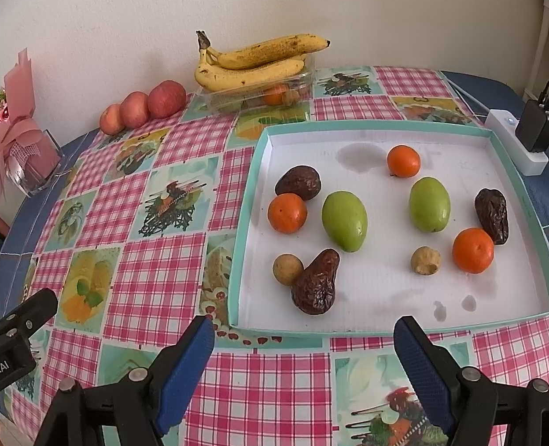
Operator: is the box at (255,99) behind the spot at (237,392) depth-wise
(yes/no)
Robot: yes
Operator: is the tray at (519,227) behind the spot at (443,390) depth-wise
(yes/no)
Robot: yes
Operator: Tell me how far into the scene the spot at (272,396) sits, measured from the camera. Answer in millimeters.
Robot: roughly 176 millimeters
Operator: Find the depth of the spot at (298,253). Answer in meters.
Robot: roughly 0.240 meters
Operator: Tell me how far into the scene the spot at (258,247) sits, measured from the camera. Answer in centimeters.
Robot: roughly 25.2 centimeters
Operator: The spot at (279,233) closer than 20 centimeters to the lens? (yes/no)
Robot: no
